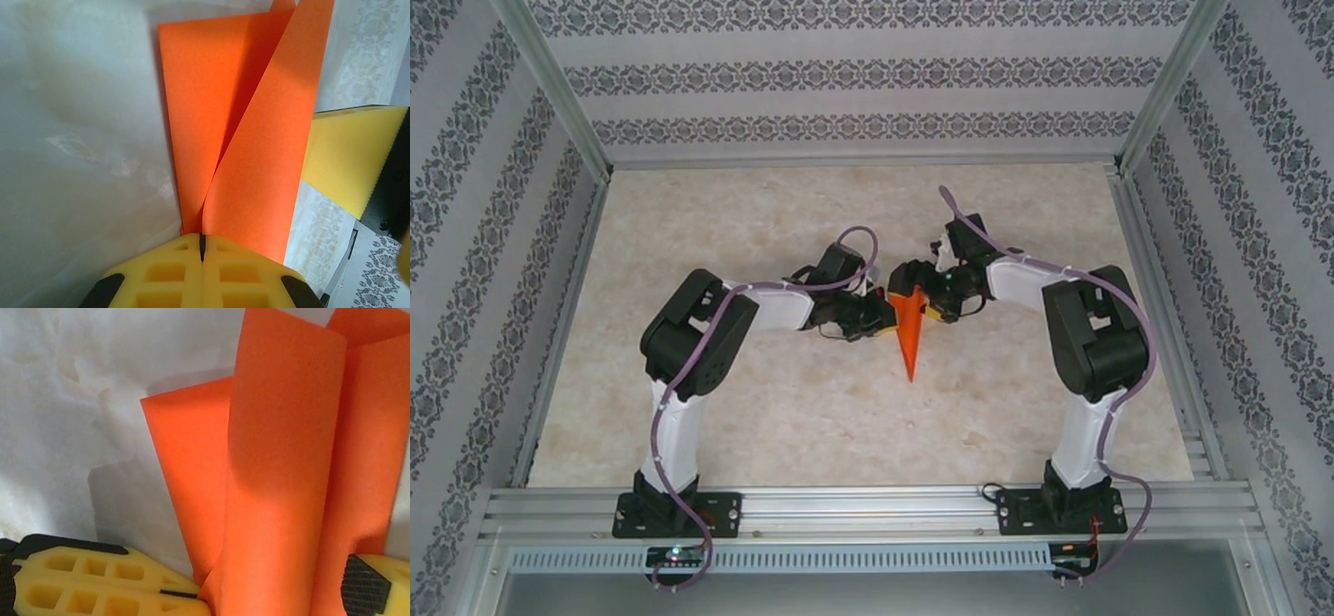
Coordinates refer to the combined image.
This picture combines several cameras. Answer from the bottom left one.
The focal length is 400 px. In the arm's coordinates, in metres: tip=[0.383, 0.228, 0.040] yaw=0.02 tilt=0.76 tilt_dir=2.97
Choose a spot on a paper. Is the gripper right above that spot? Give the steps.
Paper: at (298, 481)
Where the gripper would land: (216, 547)
Error right in the image ≈ 0.021 m
Error up in the image ≈ 0.026 m
Image right, in the arm's axes = (cos(yaw), sin(yaw)) = (cos(0.02), sin(0.02)) = (1.000, 0.020)
Image up, in the arm's axes = (-sin(yaw), cos(yaw)) = (-0.020, 1.000)
Move = error right × image right + error up × image up = 0.021 × (1.000, 0.020) + 0.026 × (-0.020, 1.000) = (0.020, 0.026) m
New position = tip + move = (0.383, 0.228) + (0.020, 0.026) = (0.403, 0.254) m
Length of the move = √(0.020² + 0.026²) = 0.033 m
Lined up (within 0.02 m)? 0.033 ≥ 0.02, so no
